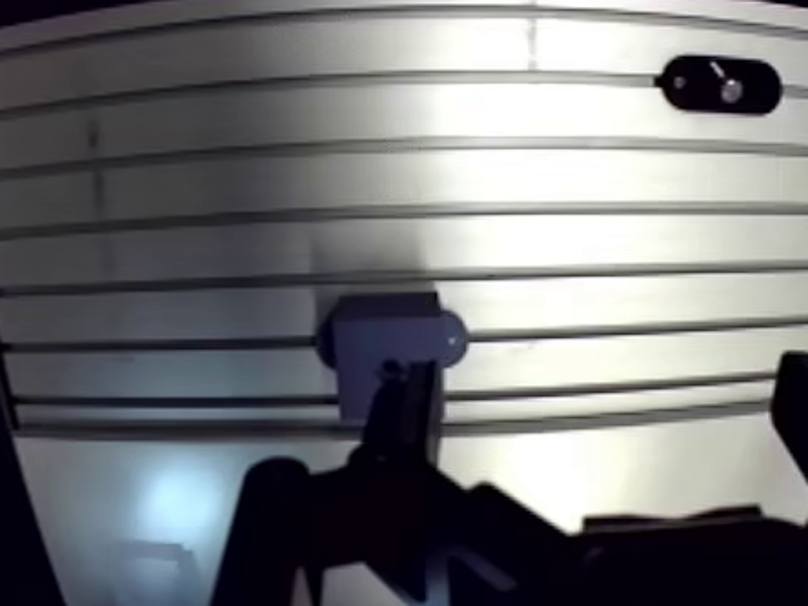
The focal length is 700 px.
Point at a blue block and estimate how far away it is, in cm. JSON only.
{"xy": [386, 348], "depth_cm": 47.4}
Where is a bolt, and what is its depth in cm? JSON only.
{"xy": [732, 86], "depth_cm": 47.3}
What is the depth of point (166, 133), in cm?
48.5
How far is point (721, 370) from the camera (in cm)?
58.1
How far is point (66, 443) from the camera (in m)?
0.521
